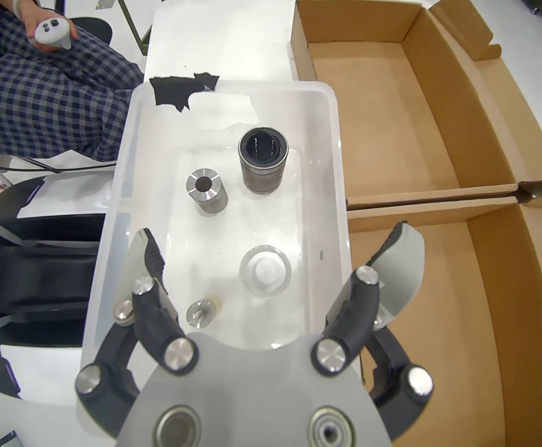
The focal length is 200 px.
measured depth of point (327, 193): 18.7 centimetres
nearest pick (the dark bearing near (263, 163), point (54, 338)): The dark bearing near (263, 163)
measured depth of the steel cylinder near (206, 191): 21.4 centimetres
